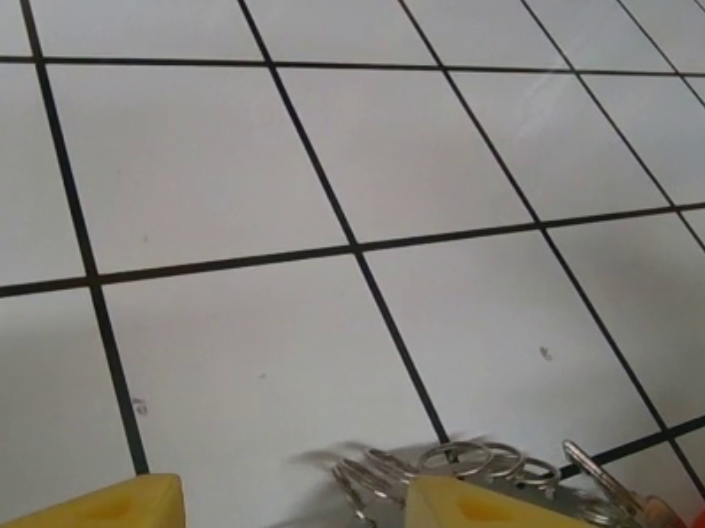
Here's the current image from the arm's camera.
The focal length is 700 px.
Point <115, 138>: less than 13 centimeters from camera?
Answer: nope
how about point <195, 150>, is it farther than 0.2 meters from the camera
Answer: yep
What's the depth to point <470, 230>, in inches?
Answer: 11.9
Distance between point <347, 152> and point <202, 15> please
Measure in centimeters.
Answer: 9.3
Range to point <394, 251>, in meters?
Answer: 0.276
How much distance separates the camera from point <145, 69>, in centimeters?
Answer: 27.5
